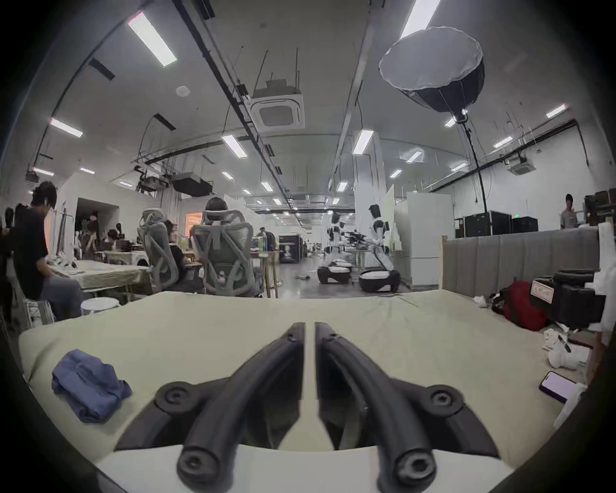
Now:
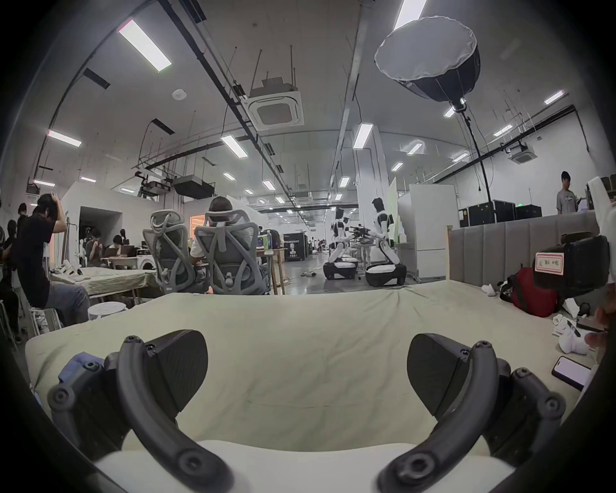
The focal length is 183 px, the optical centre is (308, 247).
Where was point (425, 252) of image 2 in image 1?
[419, 260]
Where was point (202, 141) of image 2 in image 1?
[203, 139]
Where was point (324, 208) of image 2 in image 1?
[321, 211]
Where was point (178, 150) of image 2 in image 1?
[178, 147]
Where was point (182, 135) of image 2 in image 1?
[183, 131]
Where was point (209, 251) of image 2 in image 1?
[204, 250]
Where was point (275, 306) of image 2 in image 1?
[267, 310]
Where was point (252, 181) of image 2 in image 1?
[250, 181]
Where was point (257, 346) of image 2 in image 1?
[248, 349]
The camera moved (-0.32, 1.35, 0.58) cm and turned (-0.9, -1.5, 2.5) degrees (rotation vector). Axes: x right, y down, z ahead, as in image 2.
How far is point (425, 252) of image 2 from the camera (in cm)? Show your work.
In image 1: (419, 260)
Lens distortion: too large to triangulate
Estimated depth ≈ 283.0 cm
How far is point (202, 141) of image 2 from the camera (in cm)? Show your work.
In image 1: (203, 139)
Lens distortion: too large to triangulate
Estimated depth ≈ 509.3 cm
